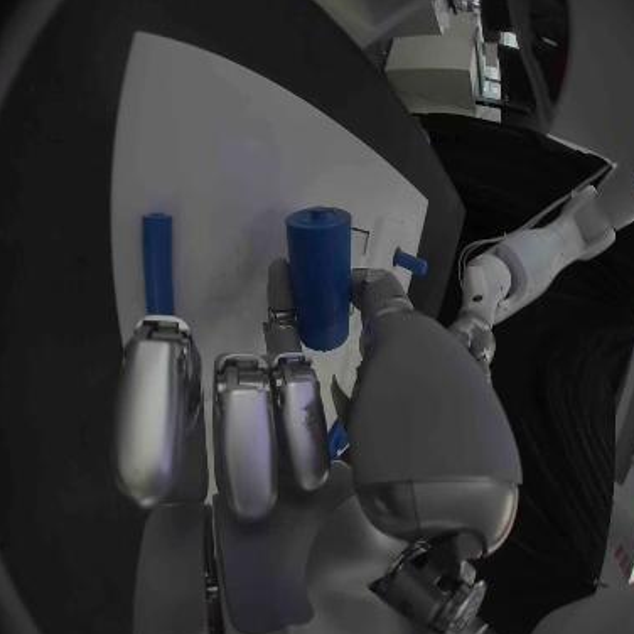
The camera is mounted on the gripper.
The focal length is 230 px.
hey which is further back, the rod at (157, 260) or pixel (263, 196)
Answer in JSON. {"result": "pixel (263, 196)"}
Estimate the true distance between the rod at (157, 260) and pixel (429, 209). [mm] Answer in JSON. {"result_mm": 389}
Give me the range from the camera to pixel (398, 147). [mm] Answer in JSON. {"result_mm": 228}
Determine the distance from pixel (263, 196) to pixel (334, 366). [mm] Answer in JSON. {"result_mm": 176}
